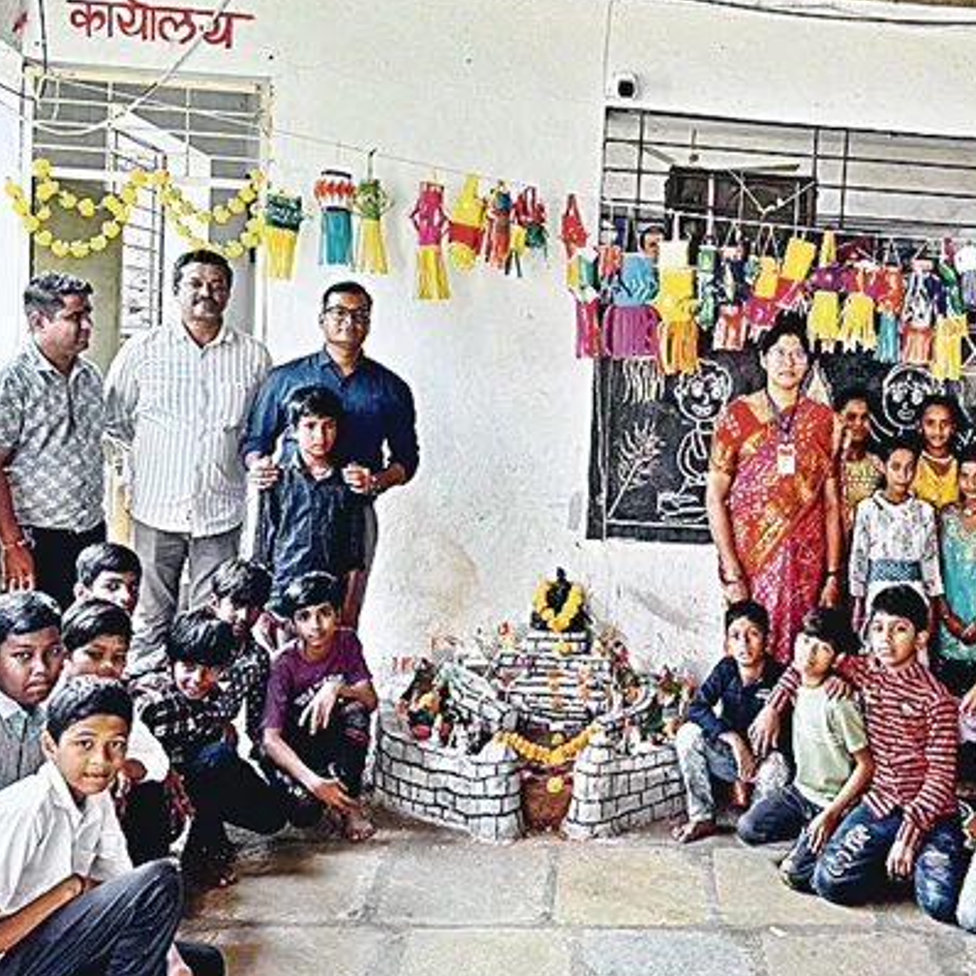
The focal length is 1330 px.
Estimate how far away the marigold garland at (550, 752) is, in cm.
410.7
